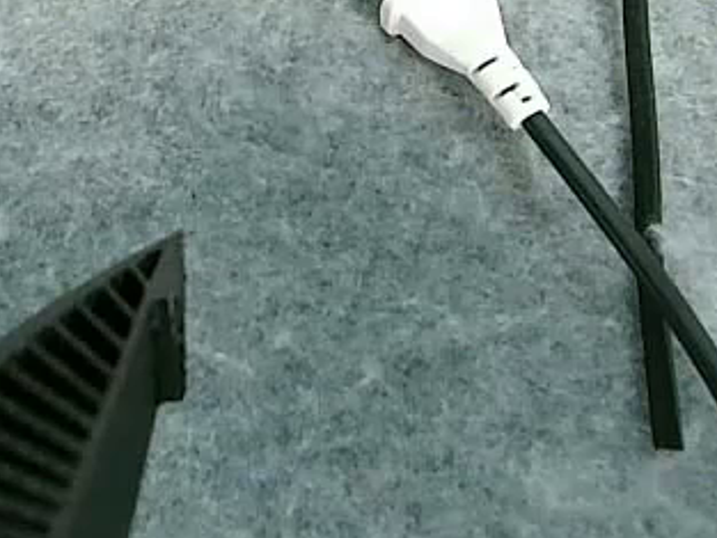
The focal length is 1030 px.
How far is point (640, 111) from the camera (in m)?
0.22
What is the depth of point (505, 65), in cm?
21.3
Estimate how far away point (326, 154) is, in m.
0.22
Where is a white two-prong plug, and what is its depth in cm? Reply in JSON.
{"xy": [445, 12], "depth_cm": 21.8}
